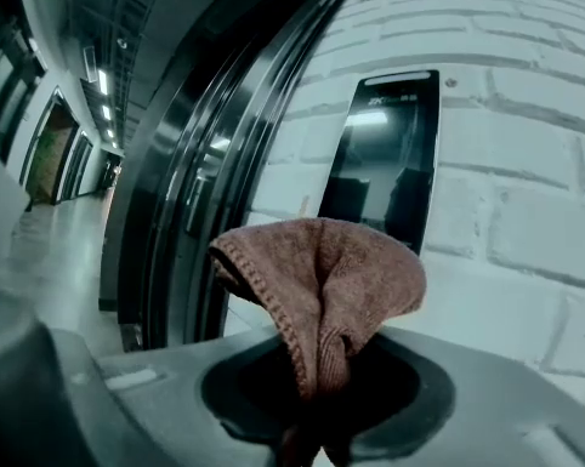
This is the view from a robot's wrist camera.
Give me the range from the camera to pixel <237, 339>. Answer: roughly 2.9 in
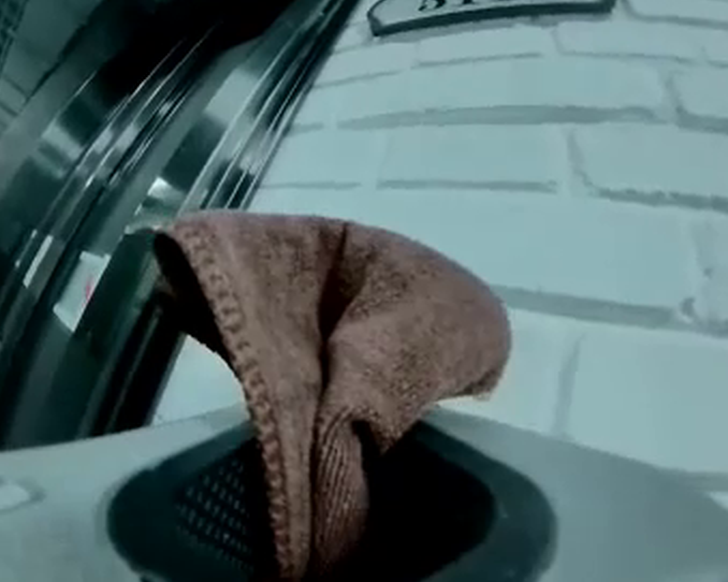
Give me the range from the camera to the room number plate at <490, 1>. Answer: roughly 9.2 in
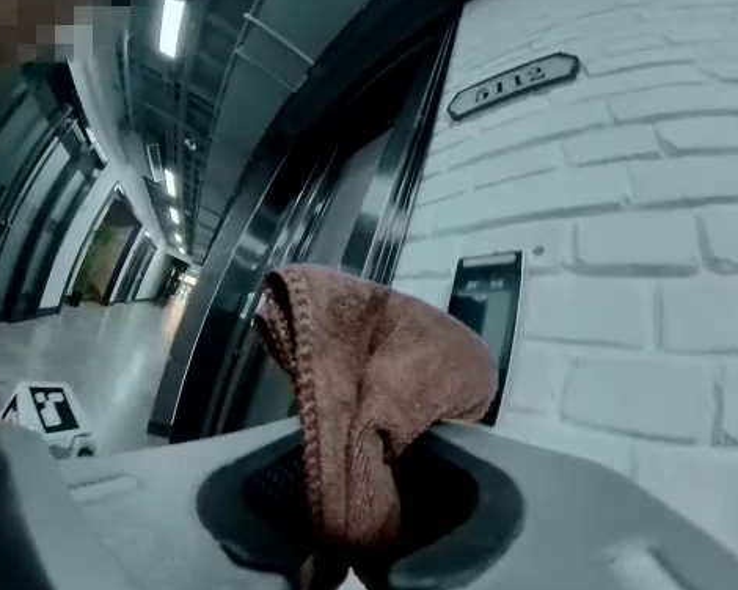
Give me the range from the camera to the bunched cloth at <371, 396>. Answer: roughly 2.8 in
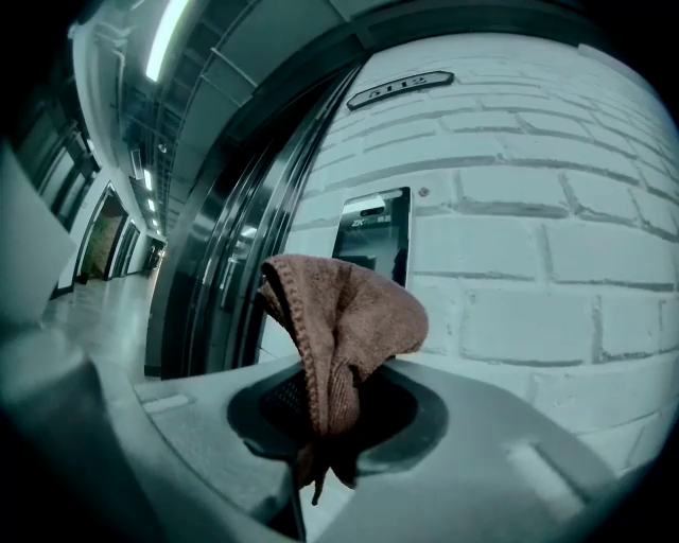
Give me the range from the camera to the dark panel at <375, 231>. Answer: roughly 5.4 in
